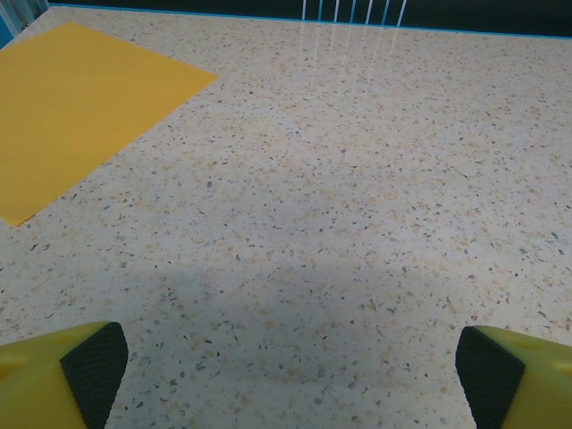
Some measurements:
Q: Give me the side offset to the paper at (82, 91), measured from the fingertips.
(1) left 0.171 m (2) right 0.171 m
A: 1
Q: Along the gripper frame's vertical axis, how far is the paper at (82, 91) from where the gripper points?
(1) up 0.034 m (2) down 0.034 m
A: 1
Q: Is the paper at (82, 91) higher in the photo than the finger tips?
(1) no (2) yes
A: 2
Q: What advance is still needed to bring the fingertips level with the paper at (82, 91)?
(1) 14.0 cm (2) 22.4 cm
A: 2
